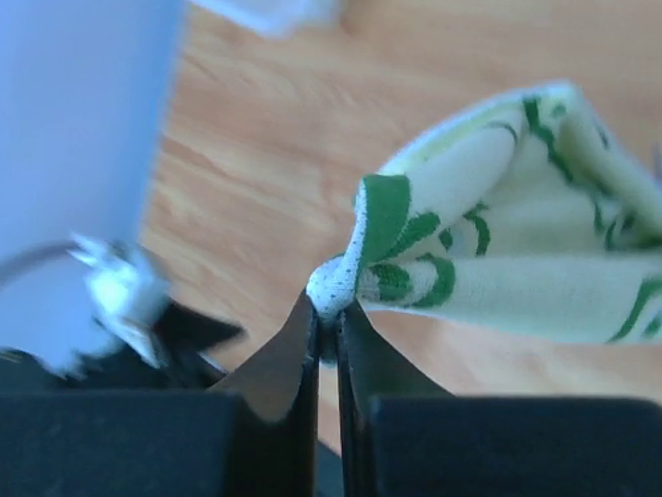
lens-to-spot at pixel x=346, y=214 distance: 60.9 centimetres
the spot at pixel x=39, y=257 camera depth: 75.3 centimetres
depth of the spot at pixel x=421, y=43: 54.7 centimetres
